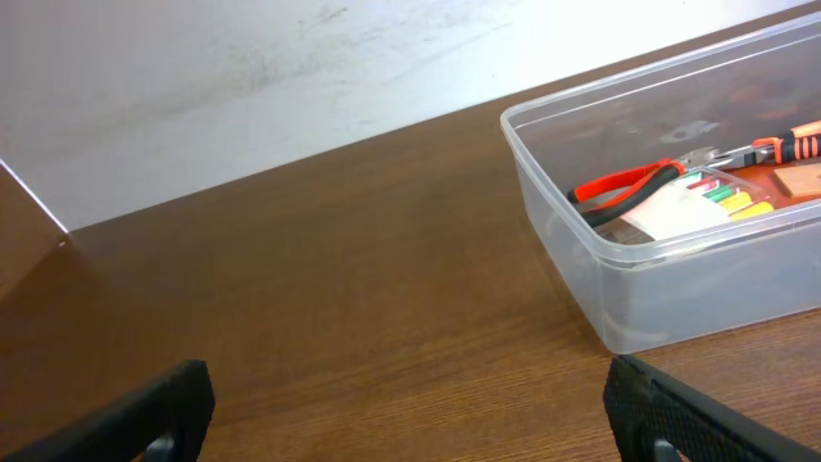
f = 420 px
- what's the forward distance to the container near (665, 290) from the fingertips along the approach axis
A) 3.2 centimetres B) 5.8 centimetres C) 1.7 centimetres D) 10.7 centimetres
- D
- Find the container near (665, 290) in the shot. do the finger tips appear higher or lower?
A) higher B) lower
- B
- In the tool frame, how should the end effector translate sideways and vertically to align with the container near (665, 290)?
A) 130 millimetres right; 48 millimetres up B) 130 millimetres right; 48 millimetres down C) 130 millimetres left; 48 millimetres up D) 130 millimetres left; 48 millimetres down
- B
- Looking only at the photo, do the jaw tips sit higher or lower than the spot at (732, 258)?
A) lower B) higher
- A
